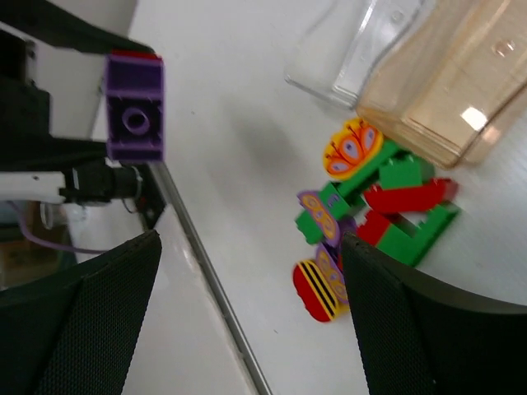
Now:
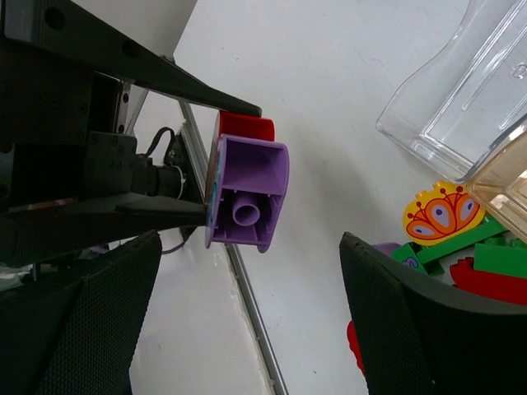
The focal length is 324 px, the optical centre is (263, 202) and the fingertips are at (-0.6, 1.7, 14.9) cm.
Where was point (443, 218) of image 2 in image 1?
[353, 151]
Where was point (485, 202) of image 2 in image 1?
[378, 126]
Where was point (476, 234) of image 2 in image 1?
[379, 158]
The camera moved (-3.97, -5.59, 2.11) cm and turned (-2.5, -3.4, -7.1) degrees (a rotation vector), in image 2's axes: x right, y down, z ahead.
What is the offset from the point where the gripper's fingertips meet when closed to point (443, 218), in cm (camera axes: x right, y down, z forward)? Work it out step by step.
Match in image 1: (353, 151)
Lens distortion: small
With the camera's turn undone = (353, 151) rotated by (2.5, 3.4, 7.1) degrees = (381, 148)
Parallax in y = 148 − 218 = -70 px
Pixels from centre = 148 − 202 = -54 px
Depth = (focal length × move down − pixels from centre × move ahead) / parallax = (324 × (-5.59) − (-54) × 2.11) / (-70) = (-1811.16 − (-113.94)) / (-70) = -1697.22 / (-70) = 24.2 cm
Right of the camera = (x − centre x) × depth / focal length = (443 − 263) × 24.2 / 324 = 13.4 cm
Down from the camera = (y − centre y) × depth / focal length = (218 − 202) × 24.2 / 324 = 1.2 cm
Offset = (right, down, depth) − fingertips = (13.4, 1.2, 24.2) − (-0.6, 1.7, 14.9) = (14.0, -0.5, 9.3) cm
Between the fingers? no
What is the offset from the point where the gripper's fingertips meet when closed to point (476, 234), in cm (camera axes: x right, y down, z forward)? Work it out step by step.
Match in image 1: (379, 158)
Lens distortion: small
With the camera's turn undone = (379, 158) rotated by (2.5, 3.4, 7.1) degrees = (408, 159)
Parallax in y = 159 − 234 = -75 px
Pixels from centre = 159 − 202 = -43 px
Depth = (focal length × move down − pixels from centre × move ahead) / parallax = (324 × (-5.59) − (-43) × 2.11) / (-75) = (-1811.16 − (-90.73)) / (-75) = -1720.43 / (-75) = 22.9 cm
Right of the camera ≈ 15.2 cm
Down from the camera ≈ 2.3 cm
Offset = (right, down, depth) − fingertips = (15.2, 2.3, 22.9) − (-0.6, 1.7, 14.9) = (15.8, 0.6, 8.0) cm
Between the fingers? no
